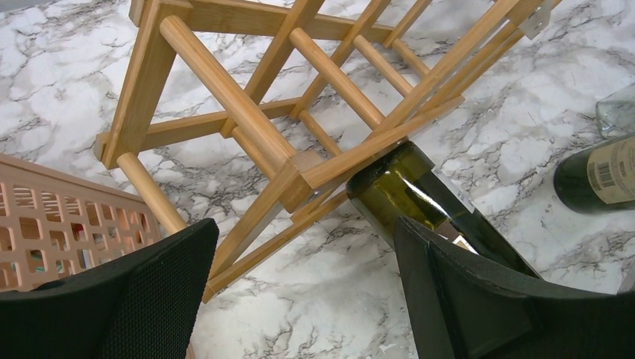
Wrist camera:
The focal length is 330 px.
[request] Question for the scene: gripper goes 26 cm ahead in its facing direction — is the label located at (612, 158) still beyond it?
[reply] no
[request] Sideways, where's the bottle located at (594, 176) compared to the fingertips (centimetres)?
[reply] 28.6 cm right
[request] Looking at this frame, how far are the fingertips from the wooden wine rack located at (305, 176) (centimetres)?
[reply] 2.7 cm
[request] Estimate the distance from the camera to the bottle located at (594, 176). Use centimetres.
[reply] 32.5 cm
